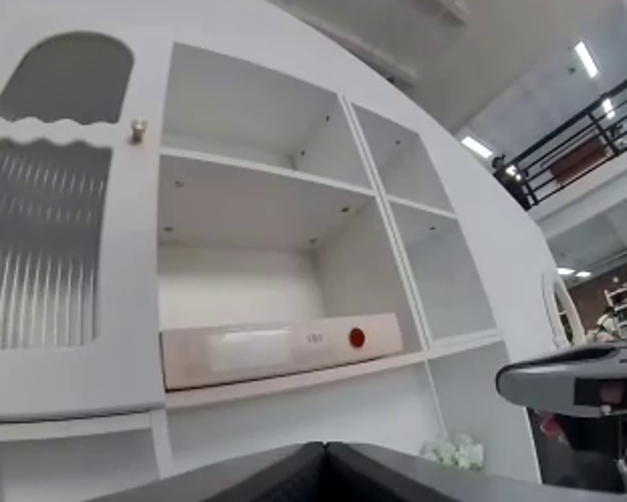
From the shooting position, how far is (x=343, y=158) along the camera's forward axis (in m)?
0.660

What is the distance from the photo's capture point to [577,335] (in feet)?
5.068

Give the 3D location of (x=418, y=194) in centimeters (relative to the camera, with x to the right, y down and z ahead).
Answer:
(28.2, -15.8, 80.2)

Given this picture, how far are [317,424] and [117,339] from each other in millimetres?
427

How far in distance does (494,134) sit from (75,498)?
646.0 centimetres

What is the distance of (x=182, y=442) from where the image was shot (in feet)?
1.330

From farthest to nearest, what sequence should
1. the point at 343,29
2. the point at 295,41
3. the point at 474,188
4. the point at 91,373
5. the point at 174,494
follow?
the point at 343,29, the point at 474,188, the point at 295,41, the point at 91,373, the point at 174,494

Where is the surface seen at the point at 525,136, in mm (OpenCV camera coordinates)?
(3998, -2332, 5034)

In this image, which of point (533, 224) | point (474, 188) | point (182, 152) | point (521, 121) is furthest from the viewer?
point (521, 121)

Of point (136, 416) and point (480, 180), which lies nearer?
point (136, 416)

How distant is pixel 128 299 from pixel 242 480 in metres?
0.246

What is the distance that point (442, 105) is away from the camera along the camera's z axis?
4732mm

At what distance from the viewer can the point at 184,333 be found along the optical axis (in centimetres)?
27.1

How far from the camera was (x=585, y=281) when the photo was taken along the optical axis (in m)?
4.748

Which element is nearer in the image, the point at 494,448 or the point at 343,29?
the point at 494,448

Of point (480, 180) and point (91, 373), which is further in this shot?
point (480, 180)

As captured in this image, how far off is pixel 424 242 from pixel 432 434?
0.506 m

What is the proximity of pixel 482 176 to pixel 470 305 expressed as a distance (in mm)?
1458

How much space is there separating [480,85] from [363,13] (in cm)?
212.1

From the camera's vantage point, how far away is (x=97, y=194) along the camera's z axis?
298mm

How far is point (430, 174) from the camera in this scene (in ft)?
2.552

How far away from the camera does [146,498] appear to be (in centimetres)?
5.9

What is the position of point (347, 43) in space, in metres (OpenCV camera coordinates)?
(0.477, -3.151, 4.223)
